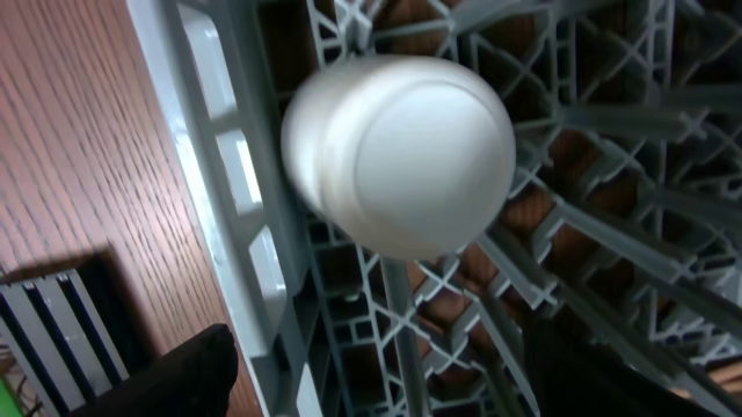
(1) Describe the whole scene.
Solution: A smooth, rounded white object sits in a grey rack with a lattice-like base and rows of prongs. The rack rests on a brown wood-grain surface, with a black and grey striped object at the lower left. Two dark, blurry gripper tips show at the bottom edge.
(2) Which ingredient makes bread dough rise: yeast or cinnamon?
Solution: Yeast
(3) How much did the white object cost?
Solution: Can't tell from the photo
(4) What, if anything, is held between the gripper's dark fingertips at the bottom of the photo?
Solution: Nothing visible
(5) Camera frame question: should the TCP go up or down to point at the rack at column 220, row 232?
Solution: The gripper should go up.
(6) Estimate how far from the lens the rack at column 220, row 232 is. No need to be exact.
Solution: That's 12 cm.
